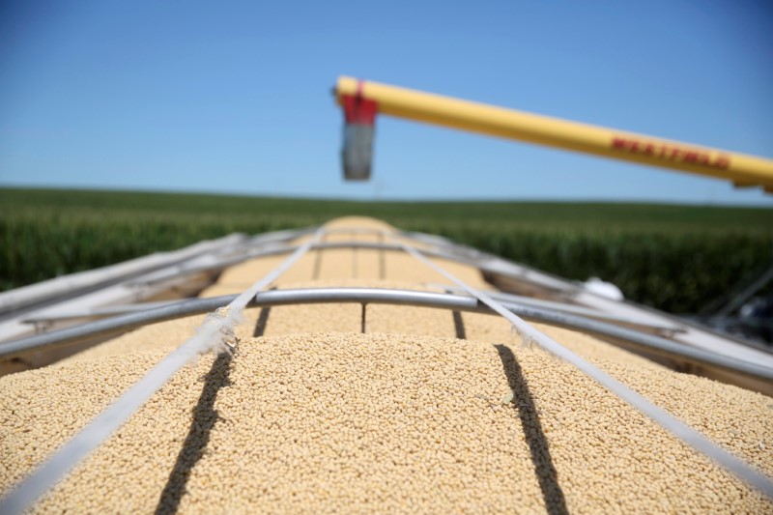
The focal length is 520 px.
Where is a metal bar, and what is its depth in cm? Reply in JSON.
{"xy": [452, 289], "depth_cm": 162.7}
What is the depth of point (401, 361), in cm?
118.6
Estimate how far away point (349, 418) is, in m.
1.065
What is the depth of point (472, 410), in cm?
108.9
